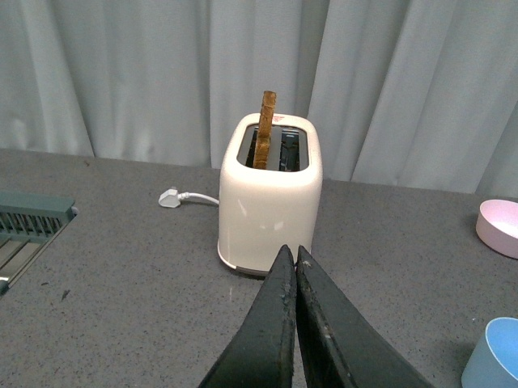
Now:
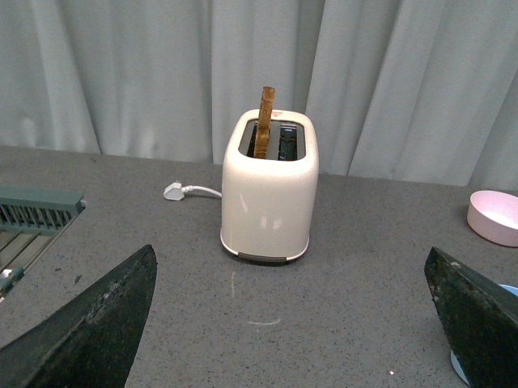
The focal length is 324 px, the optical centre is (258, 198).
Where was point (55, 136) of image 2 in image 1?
[47, 138]
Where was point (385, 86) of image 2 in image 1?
[392, 89]
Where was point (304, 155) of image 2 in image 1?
[307, 165]
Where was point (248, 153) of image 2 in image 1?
[247, 162]
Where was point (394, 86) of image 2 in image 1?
[401, 89]
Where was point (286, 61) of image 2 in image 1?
[287, 62]
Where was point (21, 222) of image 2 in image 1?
[10, 229]
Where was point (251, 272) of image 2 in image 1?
[249, 287]
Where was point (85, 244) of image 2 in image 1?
[74, 255]
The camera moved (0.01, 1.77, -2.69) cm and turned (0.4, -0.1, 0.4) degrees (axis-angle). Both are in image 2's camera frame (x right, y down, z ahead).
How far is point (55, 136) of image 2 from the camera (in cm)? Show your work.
Match in image 1: (47, 138)
Lens distortion: small
With the camera's turn undone = (47, 138) rotated by (-0.4, 0.1, -0.4) degrees = (48, 142)
Disparity in x = 48 - 55 = -7 px, too small to triangulate
Depth by eye ≈ 74.3 cm
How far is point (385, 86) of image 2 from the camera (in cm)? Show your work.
Match in image 1: (392, 89)
Lens distortion: small
With the camera's turn undone = (392, 89) rotated by (-0.4, 0.1, -0.4) degrees = (392, 91)
Disparity in x = 392 - 385 = 7 px, too small to triangulate
Depth by eye ≈ 59.9 cm
